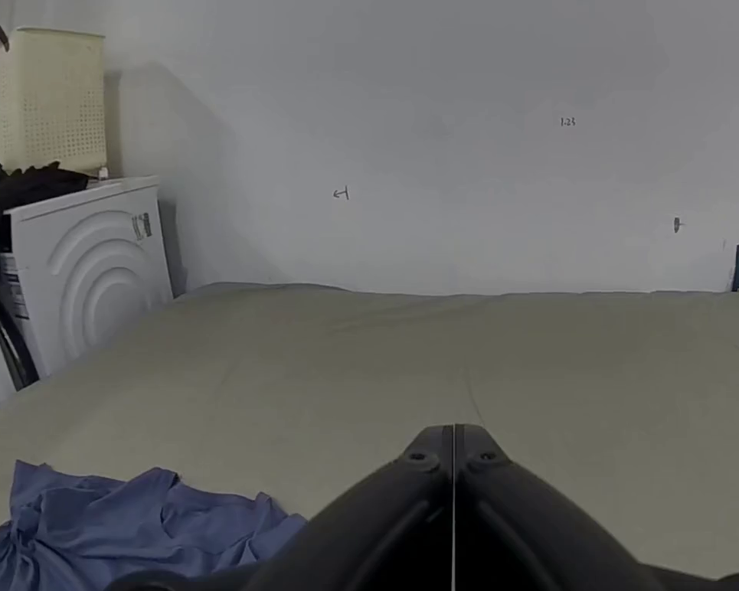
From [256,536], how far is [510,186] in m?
1.011

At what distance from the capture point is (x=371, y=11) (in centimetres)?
104.4

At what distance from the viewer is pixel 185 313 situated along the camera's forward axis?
107.9cm

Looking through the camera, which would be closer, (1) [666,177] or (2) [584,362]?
(2) [584,362]

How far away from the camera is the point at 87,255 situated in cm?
101.9

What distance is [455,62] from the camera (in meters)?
1.033

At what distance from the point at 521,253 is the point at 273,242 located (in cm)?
75.9

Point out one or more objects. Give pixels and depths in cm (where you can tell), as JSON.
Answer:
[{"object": "cream laundry basket", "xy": [47, 99]}, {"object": "white washing machine", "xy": [93, 264], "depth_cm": 104.1}, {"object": "blue short-sleeved shirt", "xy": [93, 549]}]

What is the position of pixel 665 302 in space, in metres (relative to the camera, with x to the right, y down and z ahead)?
(0.745, 0.037, 0.934)

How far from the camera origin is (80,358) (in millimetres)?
863

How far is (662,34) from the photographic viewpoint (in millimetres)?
831

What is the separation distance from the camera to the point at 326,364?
2.694 feet

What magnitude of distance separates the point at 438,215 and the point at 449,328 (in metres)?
0.395

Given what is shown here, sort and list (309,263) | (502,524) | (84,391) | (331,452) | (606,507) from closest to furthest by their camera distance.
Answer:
(502,524) → (606,507) → (331,452) → (84,391) → (309,263)

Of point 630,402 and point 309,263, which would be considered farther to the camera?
point 309,263

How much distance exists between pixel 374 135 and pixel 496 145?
0.342 m

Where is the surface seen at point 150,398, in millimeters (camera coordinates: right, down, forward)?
(-398, 190, 724)

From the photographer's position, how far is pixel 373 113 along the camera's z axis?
1.144 m
